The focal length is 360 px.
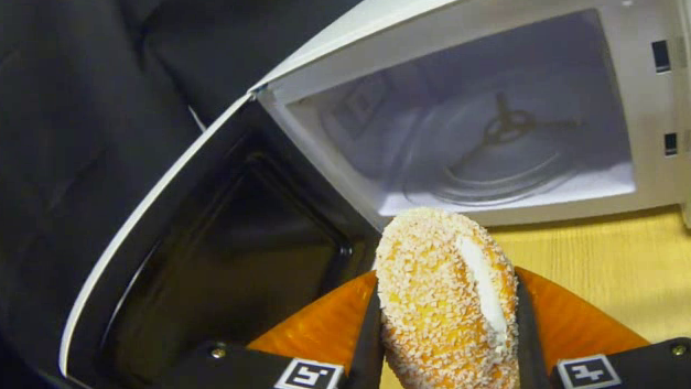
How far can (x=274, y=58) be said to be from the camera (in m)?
0.721

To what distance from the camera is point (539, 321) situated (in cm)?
9.5

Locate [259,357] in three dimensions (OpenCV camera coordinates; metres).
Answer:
(-0.026, 0.050, 0.085)

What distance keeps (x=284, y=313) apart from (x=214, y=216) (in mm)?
113

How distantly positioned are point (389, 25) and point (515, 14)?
0.252 feet

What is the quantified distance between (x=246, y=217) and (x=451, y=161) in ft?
0.709

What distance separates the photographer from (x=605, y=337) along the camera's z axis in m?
0.075

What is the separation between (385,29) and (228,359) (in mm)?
204

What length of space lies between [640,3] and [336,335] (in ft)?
0.674

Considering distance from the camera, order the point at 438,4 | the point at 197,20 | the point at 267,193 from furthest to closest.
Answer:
the point at 197,20
the point at 267,193
the point at 438,4

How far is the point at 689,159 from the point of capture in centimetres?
14.4

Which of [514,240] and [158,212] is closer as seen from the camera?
[158,212]

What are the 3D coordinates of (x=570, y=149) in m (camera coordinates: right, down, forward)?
(0.207, -0.042, 0.278)

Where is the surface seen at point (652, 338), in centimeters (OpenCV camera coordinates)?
(20.2, 13.9, 16.5)

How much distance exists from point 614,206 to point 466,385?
0.771 feet

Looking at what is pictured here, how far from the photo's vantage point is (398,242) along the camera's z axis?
0.134m

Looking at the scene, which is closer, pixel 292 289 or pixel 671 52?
pixel 671 52

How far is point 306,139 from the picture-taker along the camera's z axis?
325 mm

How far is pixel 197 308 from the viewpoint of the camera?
23.1 centimetres

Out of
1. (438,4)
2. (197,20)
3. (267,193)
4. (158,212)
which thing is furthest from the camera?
(197,20)

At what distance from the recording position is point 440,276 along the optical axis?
0.116m

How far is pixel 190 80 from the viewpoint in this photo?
0.809 metres

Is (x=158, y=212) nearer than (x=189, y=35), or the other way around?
(x=158, y=212)
